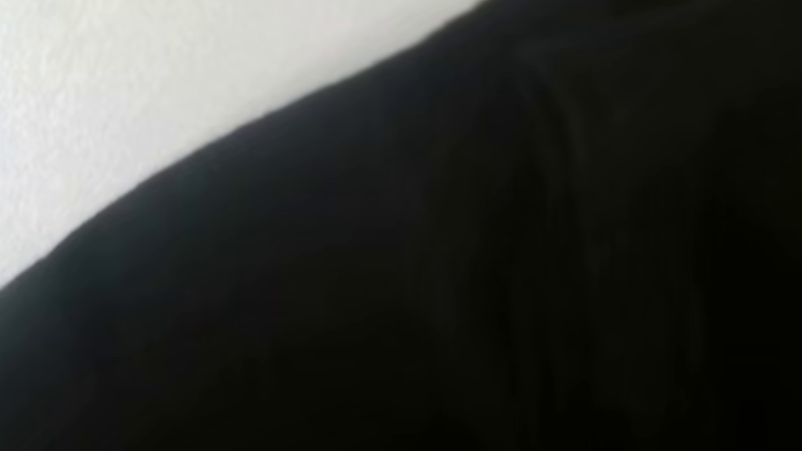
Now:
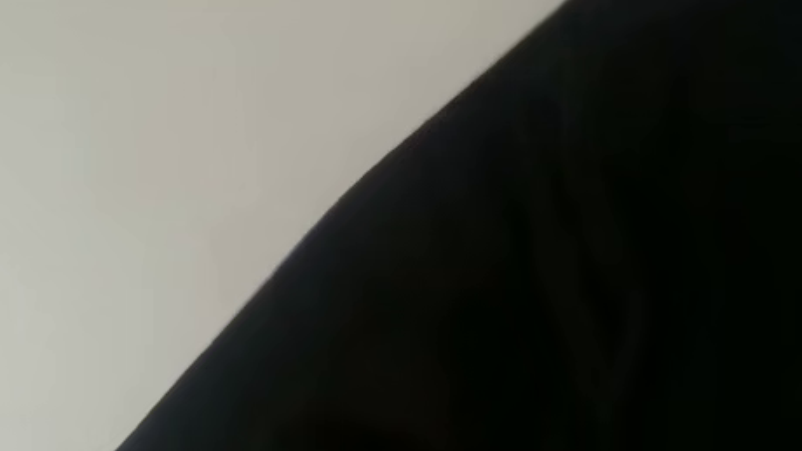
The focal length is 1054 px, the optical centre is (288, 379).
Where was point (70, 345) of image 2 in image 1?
out of view
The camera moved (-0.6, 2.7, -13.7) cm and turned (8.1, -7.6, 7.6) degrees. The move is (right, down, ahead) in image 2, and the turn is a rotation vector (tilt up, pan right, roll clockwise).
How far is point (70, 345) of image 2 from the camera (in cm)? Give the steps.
Same point in image 1: out of view, so can't triangulate
Depth ≈ 26.2 cm
